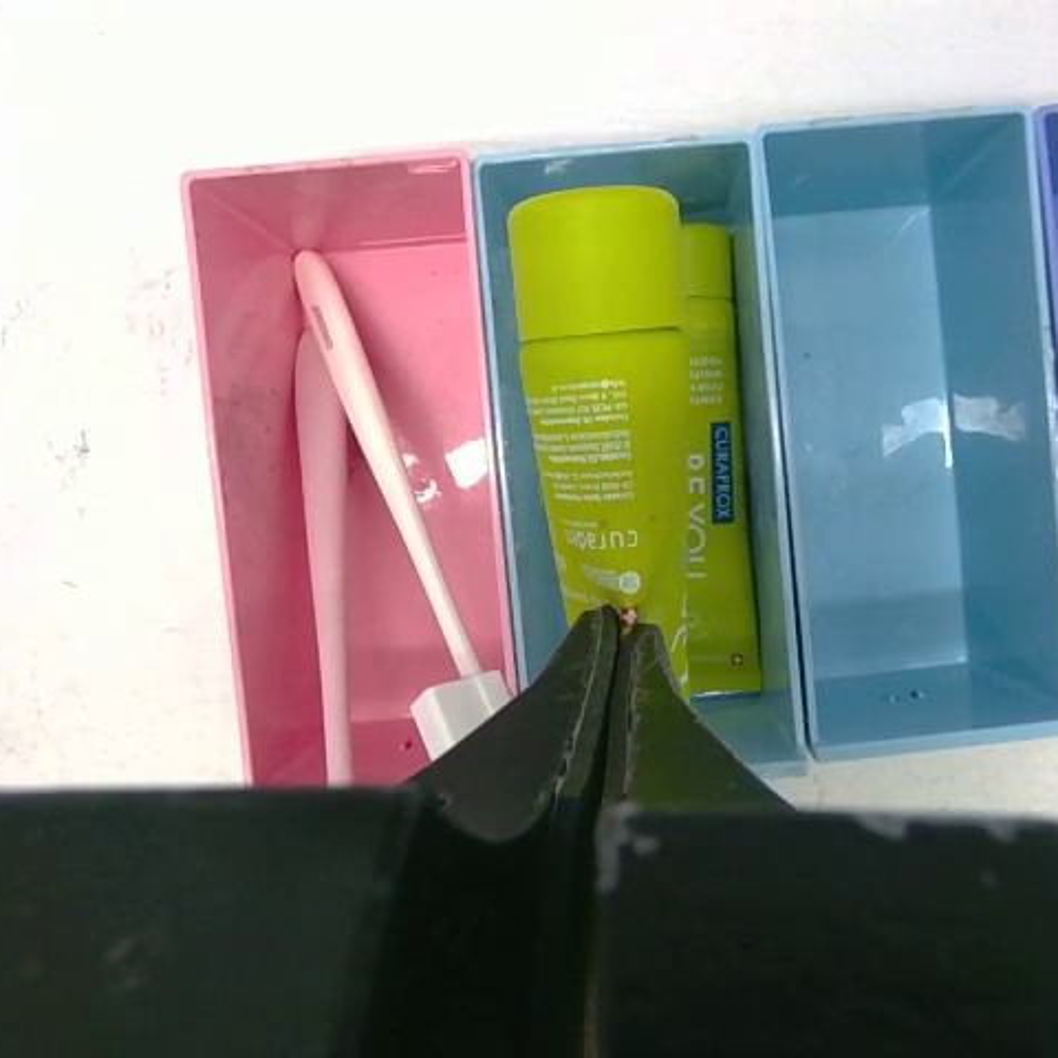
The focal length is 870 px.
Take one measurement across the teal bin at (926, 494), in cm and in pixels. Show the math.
True size ≈ 16.4 cm
Edges: (893, 117), (948, 743)
Size in pixels = √((948 − 893)² + (743 − 117)²) = 628 px
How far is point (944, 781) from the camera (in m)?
0.306
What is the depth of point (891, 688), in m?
0.274
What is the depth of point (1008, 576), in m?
0.260
